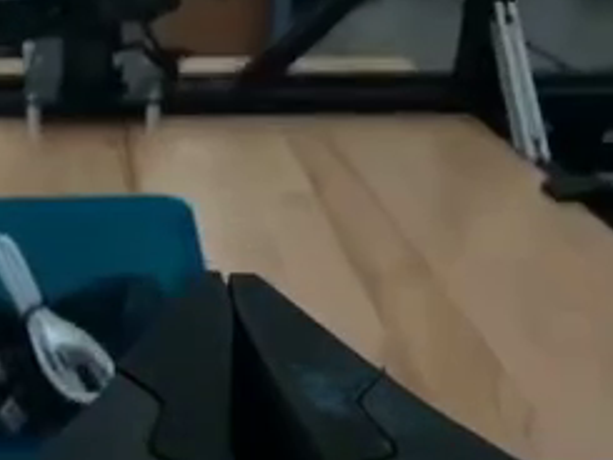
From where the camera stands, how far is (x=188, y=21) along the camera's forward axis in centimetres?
238.8

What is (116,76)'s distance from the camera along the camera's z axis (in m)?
0.724

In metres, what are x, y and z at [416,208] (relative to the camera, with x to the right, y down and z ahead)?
(0.078, -0.017, 0.625)

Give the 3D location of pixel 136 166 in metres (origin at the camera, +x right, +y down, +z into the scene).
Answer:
(-0.139, -0.052, 0.647)

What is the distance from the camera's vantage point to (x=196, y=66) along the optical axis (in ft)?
2.817

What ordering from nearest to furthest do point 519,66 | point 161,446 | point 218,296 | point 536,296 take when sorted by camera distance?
point 161,446, point 218,296, point 536,296, point 519,66

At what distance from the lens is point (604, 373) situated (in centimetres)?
46.7

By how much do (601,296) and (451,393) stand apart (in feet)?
0.513

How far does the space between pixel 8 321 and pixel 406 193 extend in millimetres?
350

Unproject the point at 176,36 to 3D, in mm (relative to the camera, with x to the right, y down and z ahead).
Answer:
(-395, -588, 2404)

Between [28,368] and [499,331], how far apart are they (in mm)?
269

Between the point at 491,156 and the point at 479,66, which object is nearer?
the point at 491,156

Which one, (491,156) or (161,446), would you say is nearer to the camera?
(161,446)

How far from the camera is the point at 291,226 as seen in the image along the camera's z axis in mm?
579

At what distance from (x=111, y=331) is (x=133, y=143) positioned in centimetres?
33.1

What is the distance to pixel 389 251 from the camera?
564 mm

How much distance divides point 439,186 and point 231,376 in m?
0.600

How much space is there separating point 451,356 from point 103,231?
0.200 meters

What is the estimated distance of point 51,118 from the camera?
72.0 centimetres

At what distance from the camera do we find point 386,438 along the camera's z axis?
0.067 meters

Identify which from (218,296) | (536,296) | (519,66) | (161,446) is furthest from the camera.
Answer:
(519,66)

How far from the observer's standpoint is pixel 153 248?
42.6cm

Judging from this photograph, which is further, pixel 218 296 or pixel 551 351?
pixel 551 351
